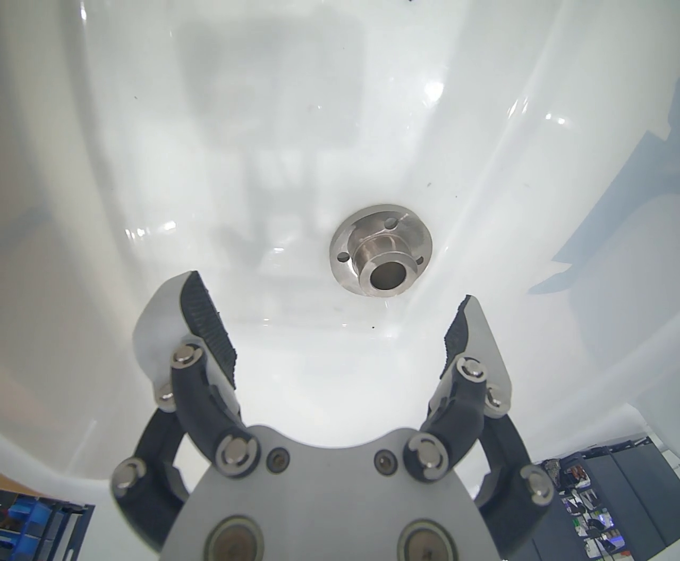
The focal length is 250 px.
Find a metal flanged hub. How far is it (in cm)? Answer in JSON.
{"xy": [379, 254], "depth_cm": 12.3}
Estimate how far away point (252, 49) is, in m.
0.087
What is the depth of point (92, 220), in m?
0.122
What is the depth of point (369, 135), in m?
0.108
